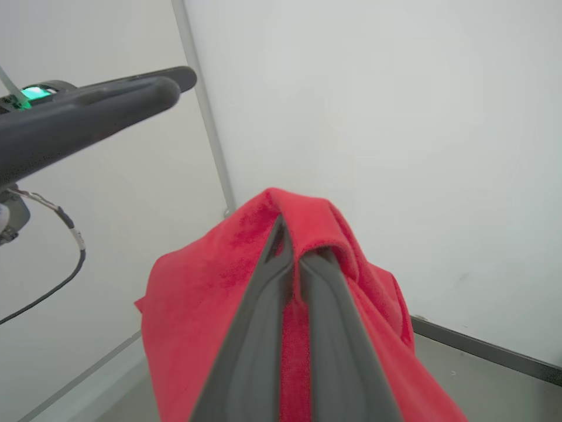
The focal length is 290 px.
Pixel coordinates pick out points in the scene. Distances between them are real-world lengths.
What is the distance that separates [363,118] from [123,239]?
560 millimetres

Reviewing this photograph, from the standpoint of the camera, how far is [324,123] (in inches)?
23.04

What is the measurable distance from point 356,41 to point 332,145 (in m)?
0.189

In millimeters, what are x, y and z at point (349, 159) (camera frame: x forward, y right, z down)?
(583, 140, -104)

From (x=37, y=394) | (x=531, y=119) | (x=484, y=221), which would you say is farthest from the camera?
(x=37, y=394)

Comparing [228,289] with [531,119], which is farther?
[531,119]

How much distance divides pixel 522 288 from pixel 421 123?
321 millimetres

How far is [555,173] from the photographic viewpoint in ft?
1.248

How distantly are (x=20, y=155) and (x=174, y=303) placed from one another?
78mm

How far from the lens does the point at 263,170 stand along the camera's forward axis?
0.753 m

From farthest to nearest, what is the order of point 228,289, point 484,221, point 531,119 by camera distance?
point 484,221 > point 531,119 > point 228,289

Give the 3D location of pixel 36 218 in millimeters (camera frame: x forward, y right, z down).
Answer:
(510, -440, 13)

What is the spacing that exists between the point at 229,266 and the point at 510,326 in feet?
2.027

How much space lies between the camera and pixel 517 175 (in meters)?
0.410

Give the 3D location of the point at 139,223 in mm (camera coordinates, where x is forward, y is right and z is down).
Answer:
(655, -320, 27)

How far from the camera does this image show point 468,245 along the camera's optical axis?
1.638 feet

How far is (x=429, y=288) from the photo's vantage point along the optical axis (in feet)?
1.916

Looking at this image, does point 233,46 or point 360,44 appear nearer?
point 360,44

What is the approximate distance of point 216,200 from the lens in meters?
0.802

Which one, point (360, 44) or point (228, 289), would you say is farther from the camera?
point (360, 44)

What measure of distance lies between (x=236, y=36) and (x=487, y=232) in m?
0.634

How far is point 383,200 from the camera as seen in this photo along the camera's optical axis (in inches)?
22.48

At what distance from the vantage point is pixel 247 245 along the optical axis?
0.114m
